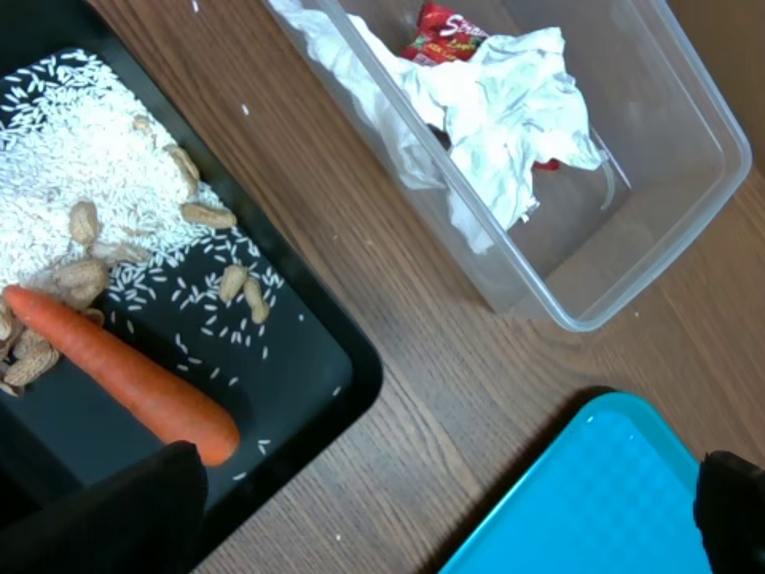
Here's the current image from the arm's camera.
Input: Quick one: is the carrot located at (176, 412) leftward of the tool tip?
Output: Yes
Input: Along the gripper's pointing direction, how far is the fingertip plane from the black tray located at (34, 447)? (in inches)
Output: 5.1 in
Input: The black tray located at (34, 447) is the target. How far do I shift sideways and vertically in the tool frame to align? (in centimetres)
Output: Left 21.5 cm, down 11.7 cm
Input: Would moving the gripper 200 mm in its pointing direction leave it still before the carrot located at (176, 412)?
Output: No
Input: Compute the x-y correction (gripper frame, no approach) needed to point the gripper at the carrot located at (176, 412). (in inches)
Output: Left 5.6 in, down 4.0 in
